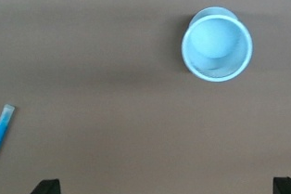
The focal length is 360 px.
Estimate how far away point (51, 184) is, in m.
0.140
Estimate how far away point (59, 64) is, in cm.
57.5
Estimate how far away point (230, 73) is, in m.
0.476
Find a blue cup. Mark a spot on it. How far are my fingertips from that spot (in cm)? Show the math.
Where the fingertips would meet: at (167, 184), depth ≈ 16.4 cm
Blue cup: at (216, 46), depth ≈ 55.0 cm
Ahead = object depth − fingertip depth = 55.0 − 16.4 = 38.6 cm
Right of the fingertips ≈ 4.9 cm
Down from the fingertips ≈ -7.1 cm
Straight-line distance = √(ahead² + right² + down²) = √(38.6² + 4.9² + (-7.1)²) = 39.6 cm
